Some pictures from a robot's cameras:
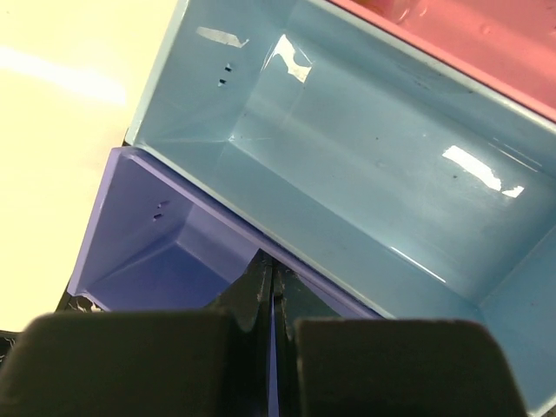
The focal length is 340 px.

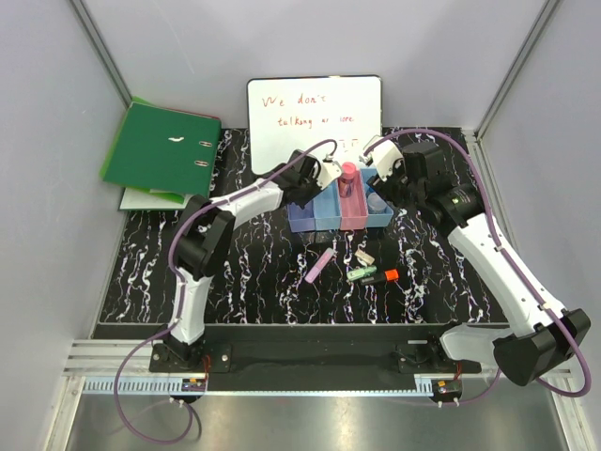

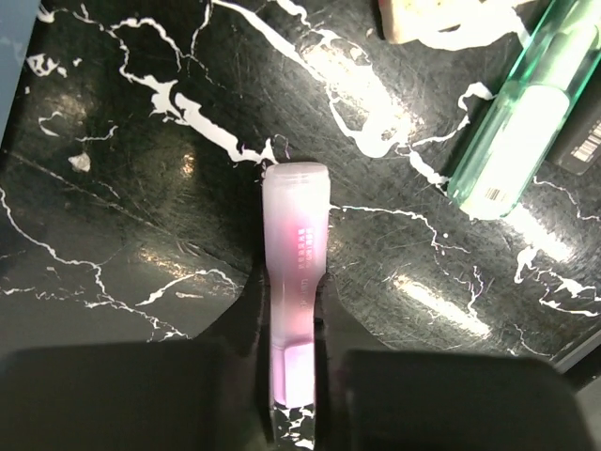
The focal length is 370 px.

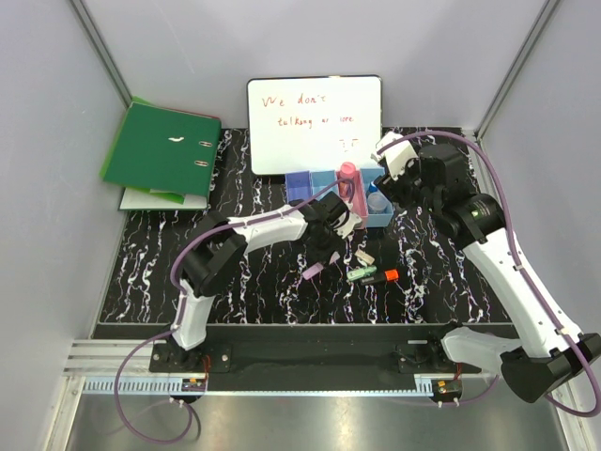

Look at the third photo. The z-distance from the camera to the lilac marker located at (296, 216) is 12.2 cm.
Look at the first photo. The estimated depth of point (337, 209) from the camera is 18.0 cm.
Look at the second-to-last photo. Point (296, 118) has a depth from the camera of 12.4 cm.
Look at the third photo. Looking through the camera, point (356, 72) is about 12.0 cm away.
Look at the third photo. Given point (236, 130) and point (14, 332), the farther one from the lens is point (14, 332).
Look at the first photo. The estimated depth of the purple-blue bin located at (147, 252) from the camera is 19.1 cm.
